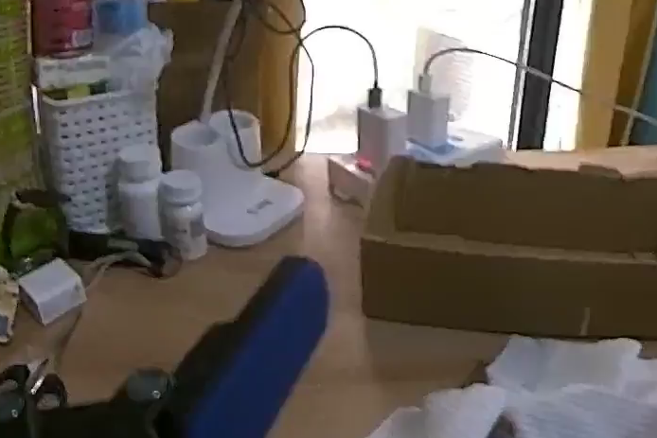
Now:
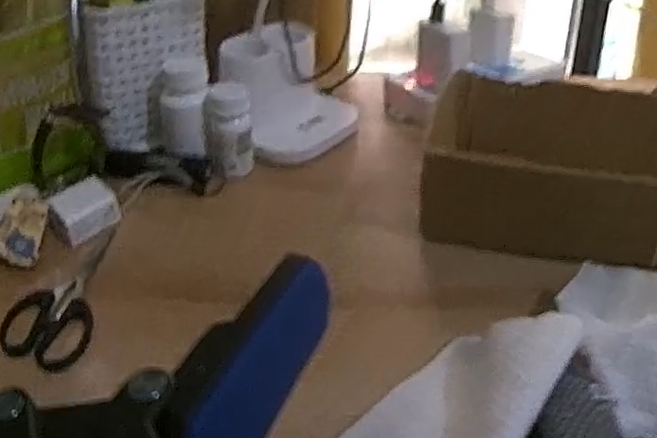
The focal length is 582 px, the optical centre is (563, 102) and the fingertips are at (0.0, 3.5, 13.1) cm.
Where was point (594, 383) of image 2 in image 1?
out of view
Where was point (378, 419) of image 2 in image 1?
out of view
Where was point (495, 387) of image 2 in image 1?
out of view
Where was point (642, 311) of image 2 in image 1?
[564, 381]
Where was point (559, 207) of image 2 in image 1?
[490, 286]
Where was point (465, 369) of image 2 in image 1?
[403, 437]
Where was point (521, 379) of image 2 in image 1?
out of view
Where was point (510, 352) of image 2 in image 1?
[439, 421]
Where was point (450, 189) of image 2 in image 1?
[385, 272]
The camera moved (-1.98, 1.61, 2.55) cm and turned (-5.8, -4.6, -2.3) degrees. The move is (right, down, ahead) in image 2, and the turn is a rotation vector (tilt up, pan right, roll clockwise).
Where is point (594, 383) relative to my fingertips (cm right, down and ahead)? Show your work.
Match in image 1: out of view, so can't triangulate
Depth ~ 22.5 cm
Right of the camera ~ 1.3 cm
Down from the camera ~ 11.9 cm
Offset = (right, down, depth) - fingertips = (1.3, 11.9, 22.5) - (0.0, 3.5, 13.1) = (1.3, 8.4, 9.4) cm
Between the fingers? no
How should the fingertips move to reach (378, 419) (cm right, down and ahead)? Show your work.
Match in image 1: out of view, so can't triangulate
Depth ~ 20.8 cm
Right of the camera ~ -7.7 cm
Down from the camera ~ 13.3 cm
Offset = (right, down, depth) - fingertips = (-7.7, 13.3, 20.8) - (0.0, 3.5, 13.1) = (-7.7, 9.8, 7.7) cm
Between the fingers? no
